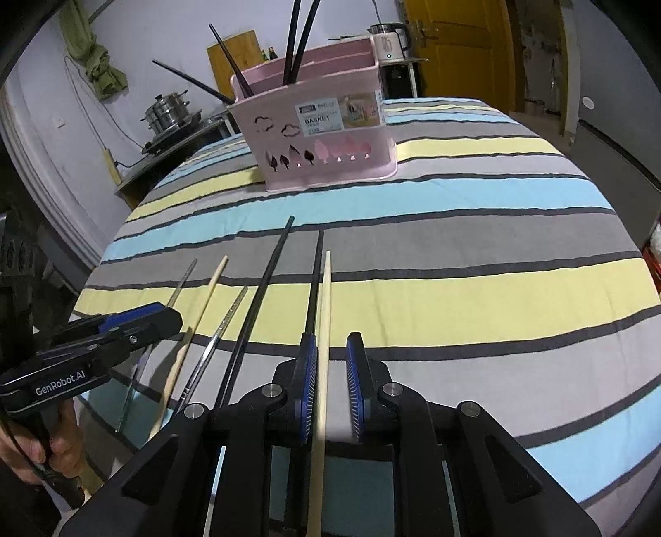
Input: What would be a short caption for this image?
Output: Sorting chopsticks on a table
Input: Depth to the black chopstick at 315,281, please. Tell me briefly.
Output: The depth of the black chopstick at 315,281 is 6.6in.
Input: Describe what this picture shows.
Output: Black gripper jaws reach over a striped tablecloth with loose chopsticks on it, in front of a pink plastic basket holding more black sticks, with a kitchen area behind.
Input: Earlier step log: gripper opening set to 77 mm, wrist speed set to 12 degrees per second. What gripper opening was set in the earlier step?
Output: 77 mm
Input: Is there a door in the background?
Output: Yes, a brownish-yellow door is visible in the background.
